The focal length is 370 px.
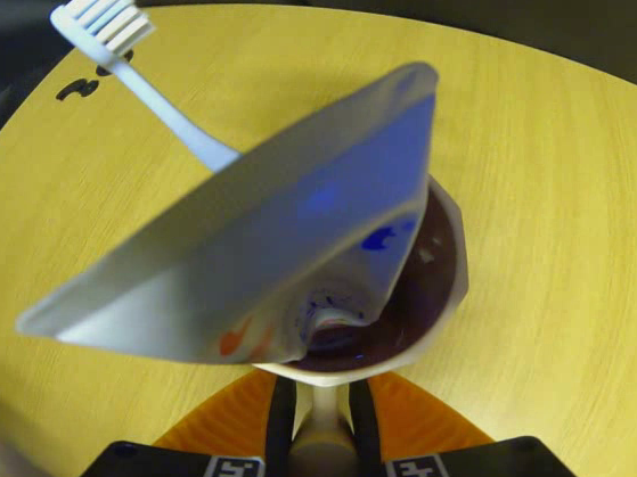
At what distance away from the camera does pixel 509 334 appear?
20.5 cm

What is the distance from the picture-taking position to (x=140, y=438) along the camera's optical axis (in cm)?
20.7

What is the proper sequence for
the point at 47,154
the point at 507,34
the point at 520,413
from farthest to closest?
the point at 47,154, the point at 507,34, the point at 520,413

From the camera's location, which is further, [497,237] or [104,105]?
[104,105]

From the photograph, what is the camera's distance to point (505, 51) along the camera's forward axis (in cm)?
28.0

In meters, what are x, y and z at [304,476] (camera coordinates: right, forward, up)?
(-0.003, 0.075, -0.070)

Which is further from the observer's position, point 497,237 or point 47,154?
point 47,154

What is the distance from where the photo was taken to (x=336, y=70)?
0.297 metres

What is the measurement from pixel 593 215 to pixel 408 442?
0.796ft

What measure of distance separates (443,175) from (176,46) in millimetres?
338

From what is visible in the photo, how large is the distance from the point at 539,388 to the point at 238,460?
20.7 cm

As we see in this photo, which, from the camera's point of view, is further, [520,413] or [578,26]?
[578,26]

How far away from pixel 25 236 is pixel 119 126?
0.529 ft

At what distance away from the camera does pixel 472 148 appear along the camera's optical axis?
25.3 centimetres

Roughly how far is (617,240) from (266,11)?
43.9cm

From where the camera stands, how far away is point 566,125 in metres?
0.248

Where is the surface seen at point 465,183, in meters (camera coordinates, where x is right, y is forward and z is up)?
(0.105, 0.245, 0.042)

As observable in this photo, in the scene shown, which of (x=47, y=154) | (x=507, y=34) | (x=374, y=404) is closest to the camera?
(x=374, y=404)

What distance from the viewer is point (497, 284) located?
218 millimetres

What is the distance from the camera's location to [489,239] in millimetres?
229

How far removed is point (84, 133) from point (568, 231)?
45.4 centimetres

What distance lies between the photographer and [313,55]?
0.308m

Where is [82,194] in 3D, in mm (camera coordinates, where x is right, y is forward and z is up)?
(-219, 287, 41)
